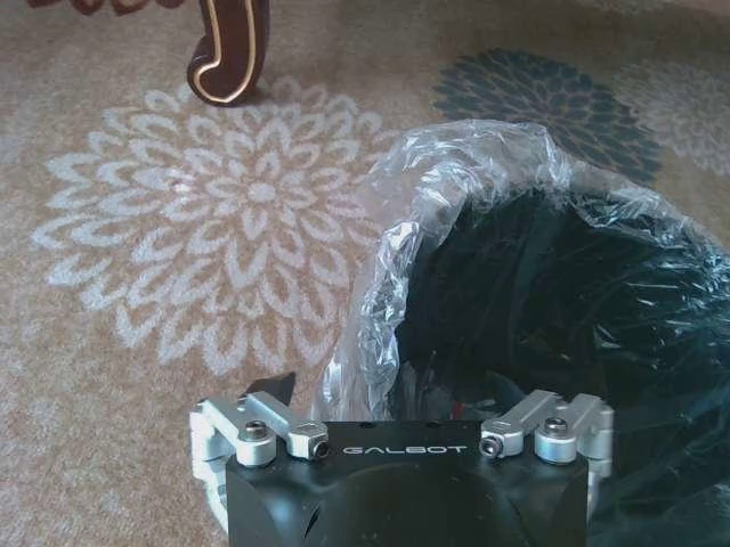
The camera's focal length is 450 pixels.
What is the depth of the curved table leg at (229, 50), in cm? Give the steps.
Actual size ≈ 8.5 cm
Edges: (198, 45), (264, 56)
Size in the image = √((264 − 198)² + (56 − 45)²) = 67 px
Distance = focal length × actual size ÷ size in the image = 450 × 8.5 ÷ 67 = 57.1 cm
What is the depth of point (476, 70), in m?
0.748
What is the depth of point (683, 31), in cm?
98.2
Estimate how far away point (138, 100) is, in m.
0.568
